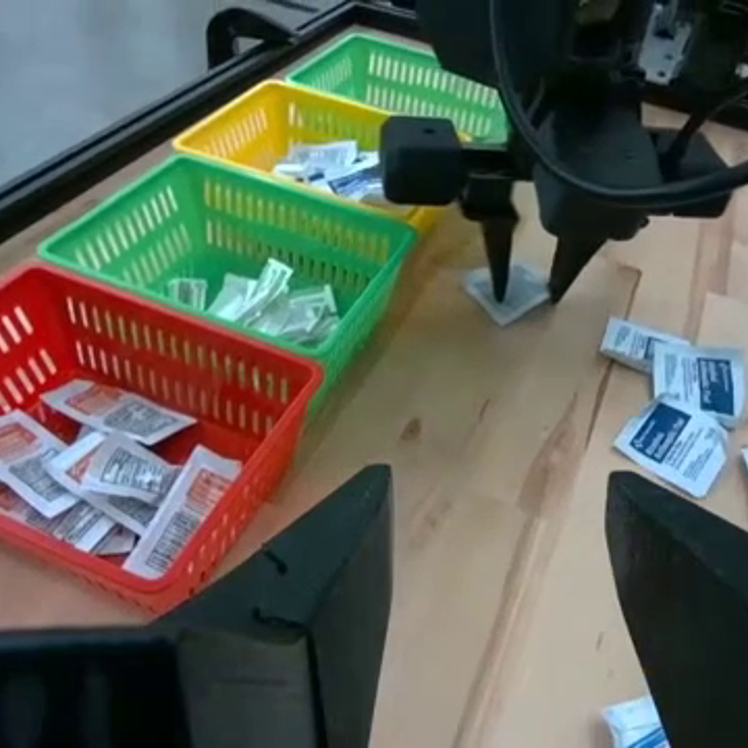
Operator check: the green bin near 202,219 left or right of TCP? Left for the green bin near 202,219.
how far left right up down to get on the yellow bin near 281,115 The offset is 125mm left and 70mm up.
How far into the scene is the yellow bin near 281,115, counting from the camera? The depth is 462mm.
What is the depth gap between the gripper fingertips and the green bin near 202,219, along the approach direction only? 308mm forward.
